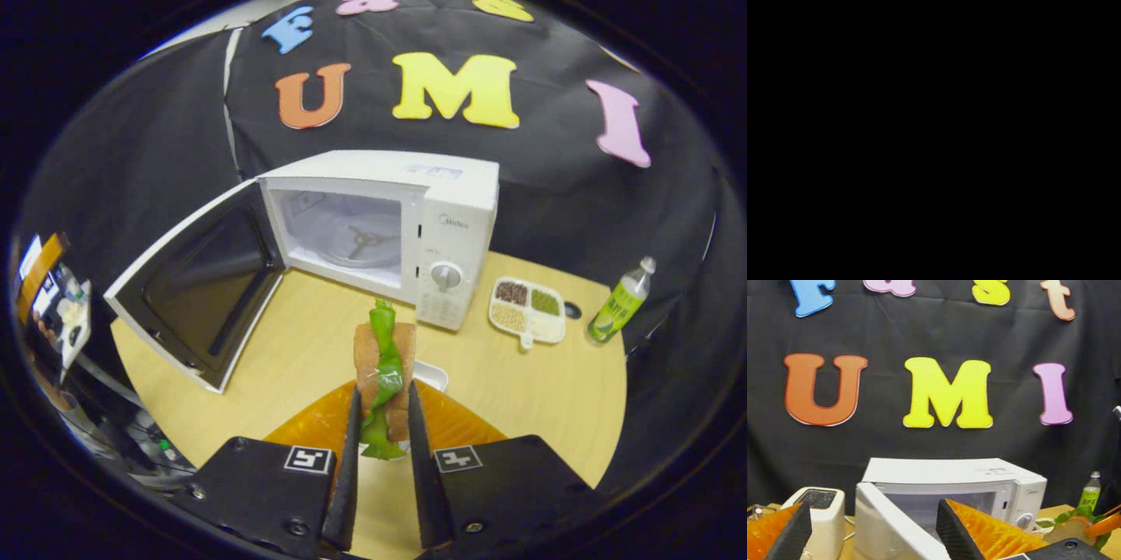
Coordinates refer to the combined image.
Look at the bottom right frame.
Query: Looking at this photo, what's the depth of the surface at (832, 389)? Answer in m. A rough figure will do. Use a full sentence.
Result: The distance from the camera to the surface at (832, 389) is 0.86 m.
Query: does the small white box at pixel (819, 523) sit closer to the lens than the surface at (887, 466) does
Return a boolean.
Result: True
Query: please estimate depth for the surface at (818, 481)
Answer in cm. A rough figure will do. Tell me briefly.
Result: The surface at (818, 481) is at a depth of 84 cm.
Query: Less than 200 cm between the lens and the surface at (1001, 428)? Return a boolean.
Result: True
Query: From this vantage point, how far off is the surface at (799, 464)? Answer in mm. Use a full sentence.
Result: Looking through the camera, the surface at (799, 464) is about 828 mm away.
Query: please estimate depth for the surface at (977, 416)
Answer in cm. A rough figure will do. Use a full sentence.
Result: The surface at (977, 416) has a depth from the camera of 95 cm.
